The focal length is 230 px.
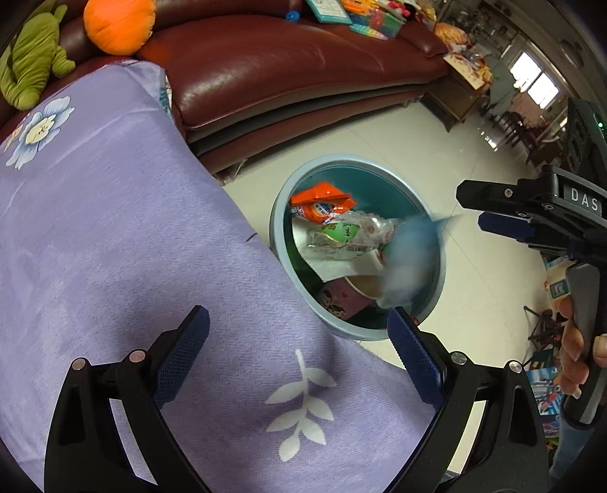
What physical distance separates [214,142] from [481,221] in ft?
1.74

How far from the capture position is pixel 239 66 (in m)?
0.37

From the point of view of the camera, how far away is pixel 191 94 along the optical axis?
33.1 cm

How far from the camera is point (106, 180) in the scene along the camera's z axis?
138 mm

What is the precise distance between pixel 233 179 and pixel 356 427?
75.5 cm

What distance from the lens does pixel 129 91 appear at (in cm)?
18.2

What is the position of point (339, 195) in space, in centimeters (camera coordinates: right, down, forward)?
(5.1, -6.0, 27.0)

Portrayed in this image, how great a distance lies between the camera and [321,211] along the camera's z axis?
0.28 meters

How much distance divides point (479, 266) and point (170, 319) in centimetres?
127.1

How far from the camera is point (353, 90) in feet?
2.06

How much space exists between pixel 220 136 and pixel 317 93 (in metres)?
0.29

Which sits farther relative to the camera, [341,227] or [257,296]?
[341,227]

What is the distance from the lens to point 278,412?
0.12 m

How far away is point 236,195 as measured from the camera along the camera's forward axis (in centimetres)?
73.3

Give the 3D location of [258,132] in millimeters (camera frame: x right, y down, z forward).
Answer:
(-103, -304, 564)

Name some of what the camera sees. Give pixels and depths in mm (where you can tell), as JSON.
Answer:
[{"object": "dark red leather sofa", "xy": [285, 64], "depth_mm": 413}, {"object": "blue snack bag", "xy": [408, 261]}, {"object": "round teal trash bin", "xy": [436, 242]}, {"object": "orange snack wrapper", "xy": [321, 206], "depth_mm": 280}, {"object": "purple flowered cloth", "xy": [113, 247], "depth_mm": 124}]

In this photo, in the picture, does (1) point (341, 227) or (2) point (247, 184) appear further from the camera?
(2) point (247, 184)
